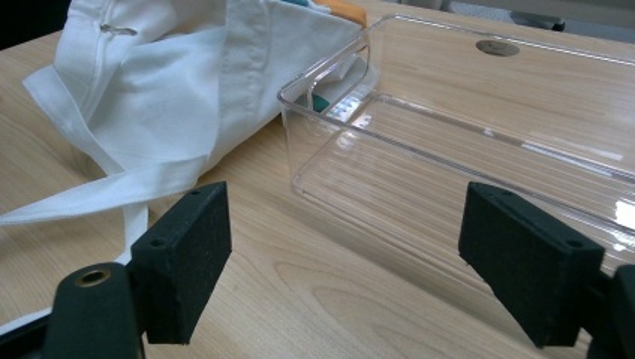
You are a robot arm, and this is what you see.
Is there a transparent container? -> Yes, there is.
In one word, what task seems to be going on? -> Unpacking
Say which is more distant from the camera: the surface at (81, 33) or the surface at (168, 35). -> the surface at (168, 35)
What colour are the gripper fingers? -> Black
